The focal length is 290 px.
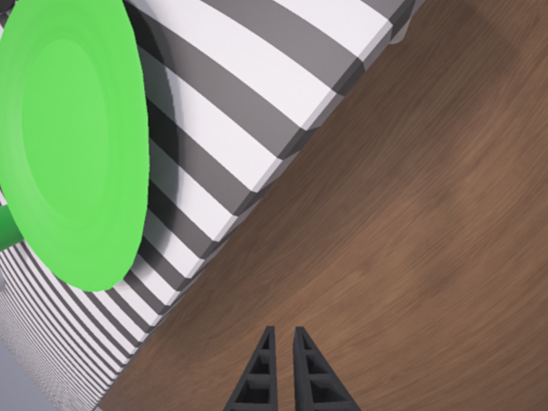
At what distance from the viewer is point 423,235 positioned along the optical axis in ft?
2.80

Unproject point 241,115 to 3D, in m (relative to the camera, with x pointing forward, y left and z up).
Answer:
(0.099, 0.011, 0.032)

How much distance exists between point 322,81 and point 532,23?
1.01m

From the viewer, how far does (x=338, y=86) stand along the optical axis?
0.09 meters

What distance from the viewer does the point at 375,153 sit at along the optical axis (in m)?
0.83

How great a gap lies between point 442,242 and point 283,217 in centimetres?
54.2

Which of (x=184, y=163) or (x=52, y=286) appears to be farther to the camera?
(x=52, y=286)

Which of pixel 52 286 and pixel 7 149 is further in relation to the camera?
pixel 52 286

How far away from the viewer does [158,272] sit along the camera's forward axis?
141 millimetres

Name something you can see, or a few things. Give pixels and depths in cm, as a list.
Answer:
- plate (72, 132): 12.8 cm
- plug (4, 8): 11.8 cm

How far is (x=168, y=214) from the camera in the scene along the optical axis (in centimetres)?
12.5

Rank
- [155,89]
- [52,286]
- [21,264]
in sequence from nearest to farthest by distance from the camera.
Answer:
1. [155,89]
2. [52,286]
3. [21,264]

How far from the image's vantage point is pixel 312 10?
79mm

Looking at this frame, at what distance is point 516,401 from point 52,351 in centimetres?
184.6

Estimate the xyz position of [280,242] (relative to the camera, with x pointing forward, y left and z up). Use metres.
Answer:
(1.038, -0.023, -0.130)

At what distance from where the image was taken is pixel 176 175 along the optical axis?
0.12 metres

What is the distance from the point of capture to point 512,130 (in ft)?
2.15

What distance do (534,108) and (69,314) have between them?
112.2 cm
